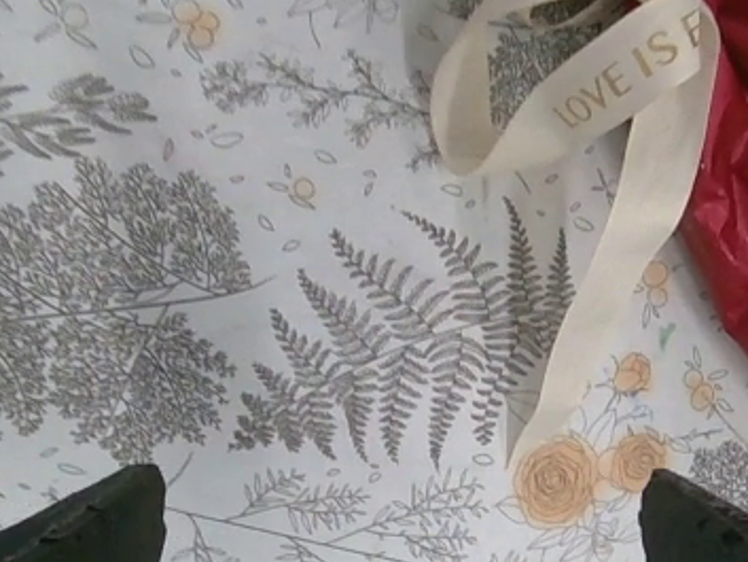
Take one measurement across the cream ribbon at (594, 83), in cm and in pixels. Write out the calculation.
Physical size ≈ 8.7 cm
Edges: (477, 10), (700, 150)
Apparent size = √((700 − 477)² + (150 − 10)²) = 263 px
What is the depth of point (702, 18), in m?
0.252
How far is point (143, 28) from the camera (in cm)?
28.1
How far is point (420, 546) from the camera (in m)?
0.335
